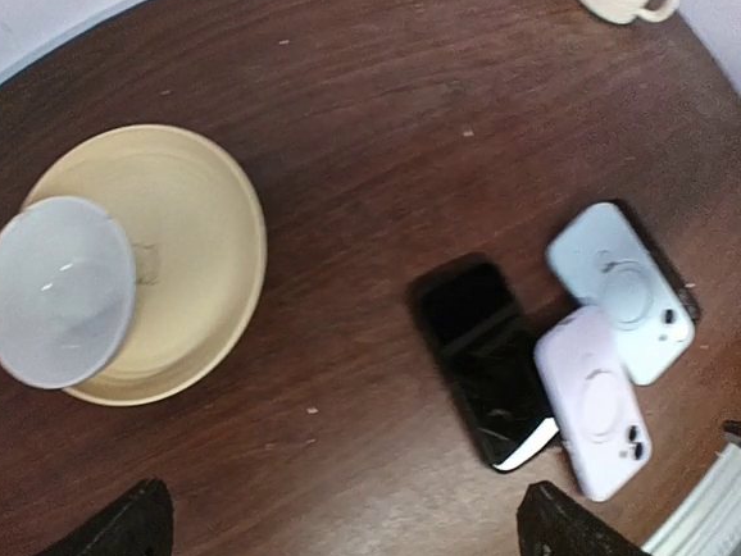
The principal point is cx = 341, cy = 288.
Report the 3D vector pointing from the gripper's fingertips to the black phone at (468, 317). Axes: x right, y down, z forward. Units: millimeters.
(88, -33, 205)

